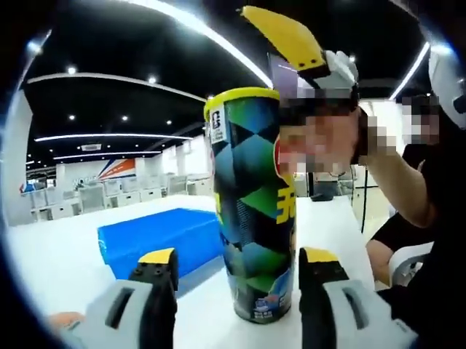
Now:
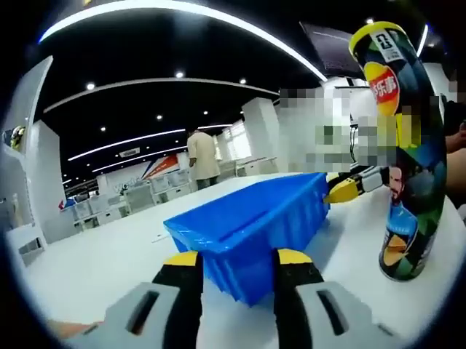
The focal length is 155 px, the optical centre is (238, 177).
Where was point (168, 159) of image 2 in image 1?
[126, 162]
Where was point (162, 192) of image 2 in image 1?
[114, 196]
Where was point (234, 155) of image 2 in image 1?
[189, 170]
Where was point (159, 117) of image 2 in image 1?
[124, 118]
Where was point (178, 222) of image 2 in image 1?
[104, 231]
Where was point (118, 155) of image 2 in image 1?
[80, 147]
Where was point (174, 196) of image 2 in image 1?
[124, 202]
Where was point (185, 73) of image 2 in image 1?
[157, 80]
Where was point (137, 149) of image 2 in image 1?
[99, 145]
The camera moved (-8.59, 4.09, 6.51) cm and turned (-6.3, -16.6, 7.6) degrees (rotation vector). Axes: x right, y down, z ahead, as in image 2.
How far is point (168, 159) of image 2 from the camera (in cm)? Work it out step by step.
Match in image 1: (126, 162)
Lens distortion: too large to triangulate
Estimated depth ≈ 666.9 cm
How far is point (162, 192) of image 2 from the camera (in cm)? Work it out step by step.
Match in image 1: (114, 196)
Lens distortion: too large to triangulate
Estimated depth ≈ 211.1 cm
